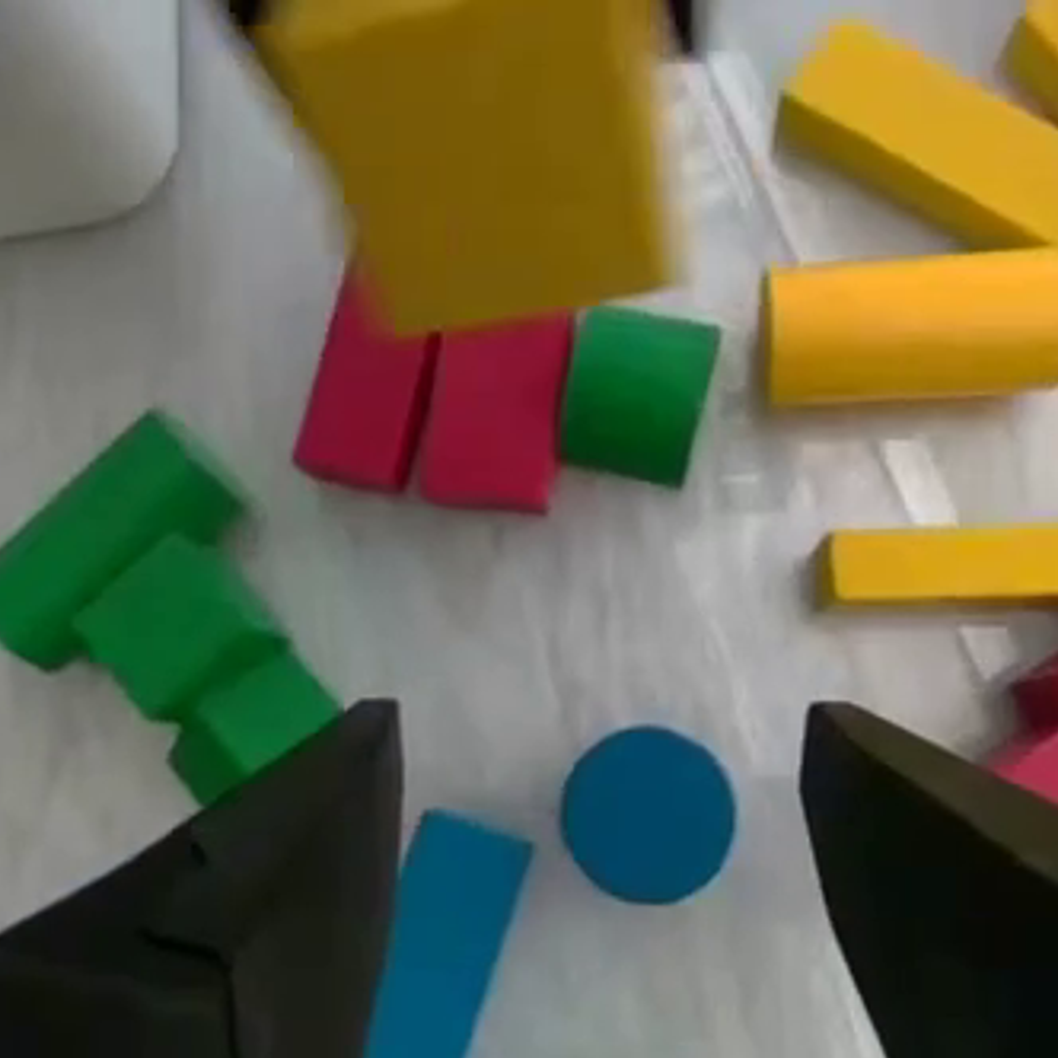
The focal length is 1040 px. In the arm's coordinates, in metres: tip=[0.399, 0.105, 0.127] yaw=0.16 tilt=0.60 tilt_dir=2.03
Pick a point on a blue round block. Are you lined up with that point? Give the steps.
Blue round block: pixel (648, 811)
Where the gripper would land, going straight down: (637, 766)
Offset right in the picture ≈ 0.002 m
Offset up in the picture ≈ -0.007 m
Picture right, in the arm's axes = (cos(yaw), sin(yaw)) = (cos(0.16), sin(0.16)) = (0.987, 0.159)
Picture up, in the arm's axes = (-sin(yaw), cos(yaw)) = (-0.159, 0.987)
Move = offset right · picture right + offset up · picture up = 0.002 · (0.987, 0.159) + (-0.007) · (-0.159, 0.987) = (0.003, -0.007) m
Goal = tip + move = (0.399, 0.105) + (0.003, -0.007) = (0.402, 0.098) m
Length of the move = √(0.003² + (-0.007)²) = 0.008 m
Lined up (within 0.02 m)? 0.008 < 0.02, so yes
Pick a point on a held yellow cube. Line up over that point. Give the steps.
Held yellow cube: pixel (470, 144)
Where the gripper would land, going straight down: (637, 766)
Offset right in the picture ≈ -0.006 m
Offset up in the picture ≈ 0.049 m
Picture right, in the arm's axes = (cos(yaw), sin(yaw)) = (cos(0.16), sin(0.16)) = (0.987, 0.159)
Picture up, in the arm's axes = (-sin(yaw), cos(yaw)) = (-0.159, 0.987)
Move = offset right · picture right + offset up · picture up = -0.006 · (0.987, 0.159) + 0.049 · (-0.159, 0.987) = (-0.014, 0.047) m
Goal = tip + move = (0.399, 0.105) + (-0.014, 0.047) = (0.385, 0.152) m
Length of the move = √((-0.014)² + 0.047²) = 0.049 m
Lined up before moving (within 0.02 m)? 0.049 ≥ 0.02, so no
